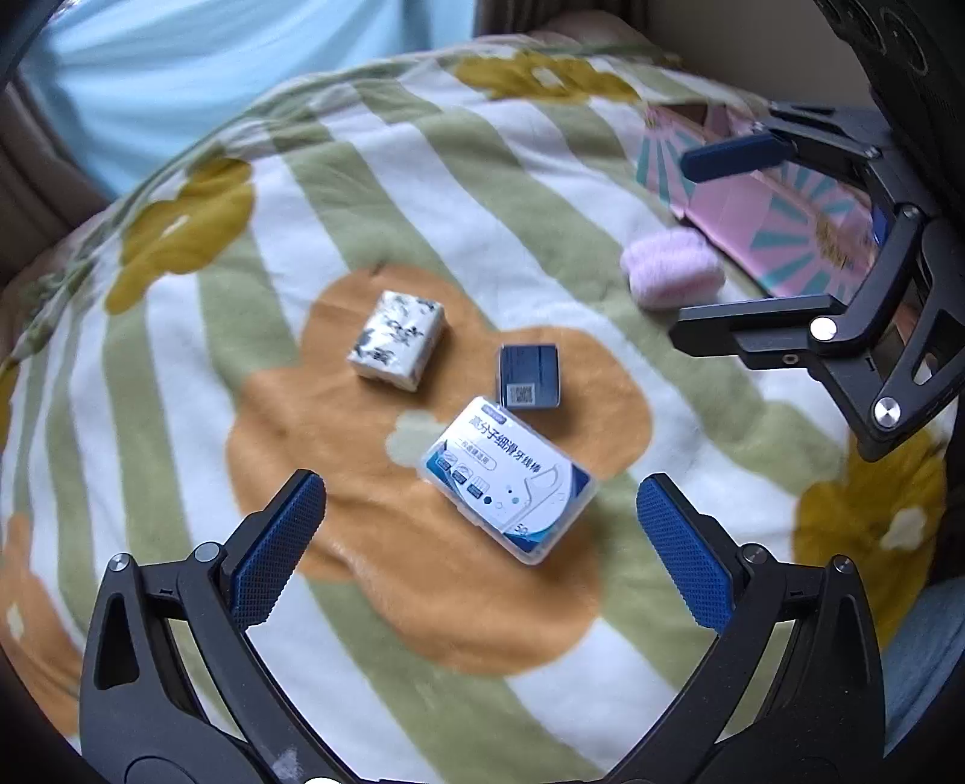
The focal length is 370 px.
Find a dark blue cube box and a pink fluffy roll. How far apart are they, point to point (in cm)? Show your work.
Dark blue cube box: pixel (528, 376), depth ≈ 21.5 cm
Pink fluffy roll: pixel (671, 275), depth ≈ 24.3 cm
Offset across the image ≈ 13.4 cm
Depth offset = 24.3 - 21.5 = 2.8 cm
Total distance = √(offset across the image² + depth offset²) = √(13.4² + 2.8²) = 13.7 cm
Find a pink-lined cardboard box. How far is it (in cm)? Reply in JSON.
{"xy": [778, 236], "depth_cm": 23.0}
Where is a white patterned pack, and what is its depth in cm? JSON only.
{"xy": [398, 339], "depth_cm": 24.1}
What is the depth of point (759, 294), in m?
0.27
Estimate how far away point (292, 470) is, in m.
0.21
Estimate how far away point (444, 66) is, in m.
0.46
